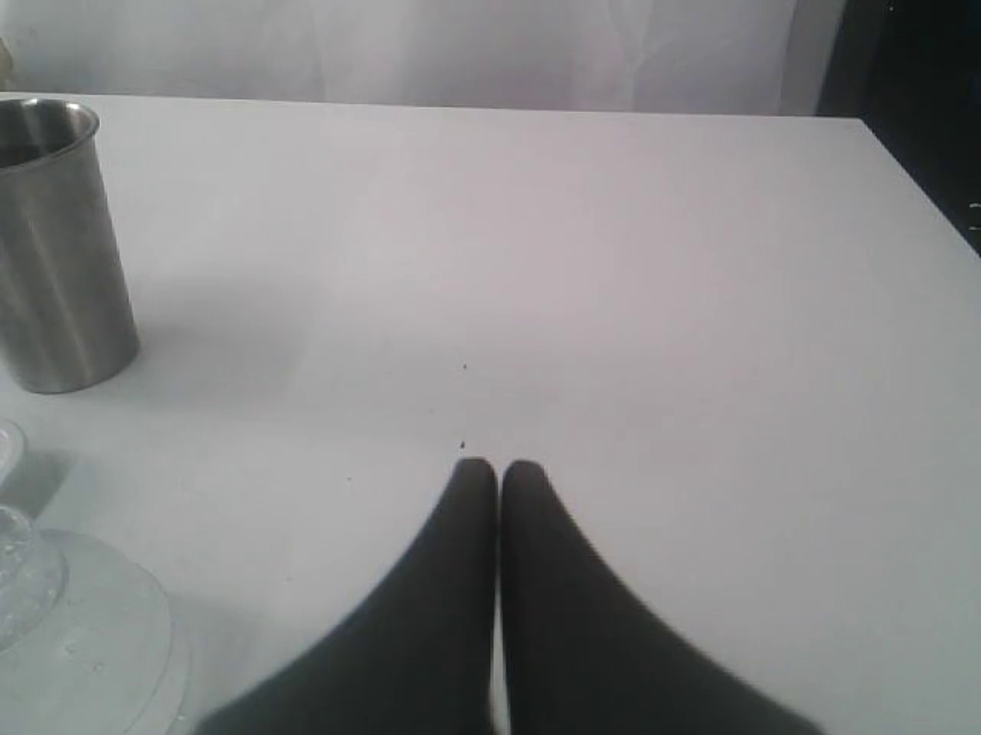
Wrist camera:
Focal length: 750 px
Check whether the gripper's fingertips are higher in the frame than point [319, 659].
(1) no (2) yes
2
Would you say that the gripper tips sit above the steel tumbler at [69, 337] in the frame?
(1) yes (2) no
2
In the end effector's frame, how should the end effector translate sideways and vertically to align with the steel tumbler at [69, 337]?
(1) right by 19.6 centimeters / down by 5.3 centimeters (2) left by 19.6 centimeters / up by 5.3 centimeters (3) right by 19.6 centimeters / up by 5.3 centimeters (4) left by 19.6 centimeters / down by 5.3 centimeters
4
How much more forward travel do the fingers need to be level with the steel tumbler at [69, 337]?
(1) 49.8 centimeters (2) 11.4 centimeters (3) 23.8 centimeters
3
